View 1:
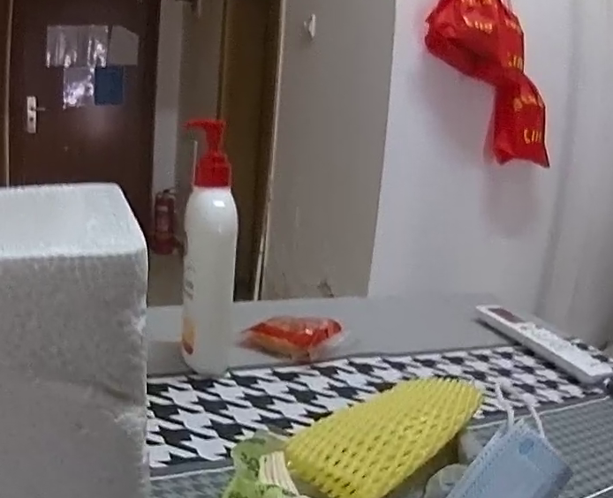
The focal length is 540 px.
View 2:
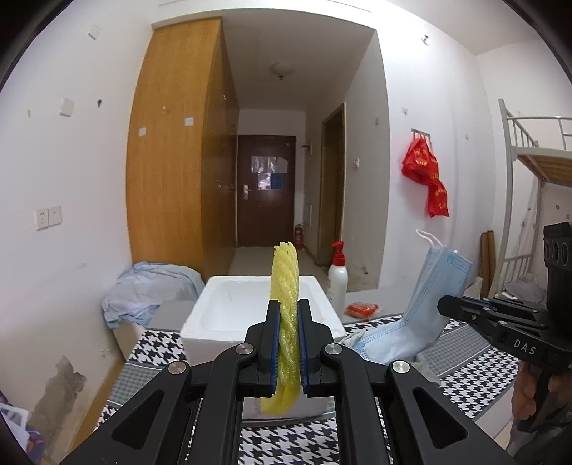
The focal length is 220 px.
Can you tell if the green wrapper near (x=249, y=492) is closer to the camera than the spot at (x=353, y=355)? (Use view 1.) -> Yes.
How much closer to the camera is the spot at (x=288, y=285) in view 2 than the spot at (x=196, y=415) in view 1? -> 233 millimeters.
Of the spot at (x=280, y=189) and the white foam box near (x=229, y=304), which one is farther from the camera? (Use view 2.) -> The spot at (x=280, y=189).
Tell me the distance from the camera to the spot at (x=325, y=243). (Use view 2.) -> 3021 millimeters.
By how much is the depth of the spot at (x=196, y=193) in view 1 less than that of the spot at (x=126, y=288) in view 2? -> 643 millimeters.
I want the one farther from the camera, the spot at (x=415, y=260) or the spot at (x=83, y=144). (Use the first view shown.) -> The spot at (x=83, y=144).
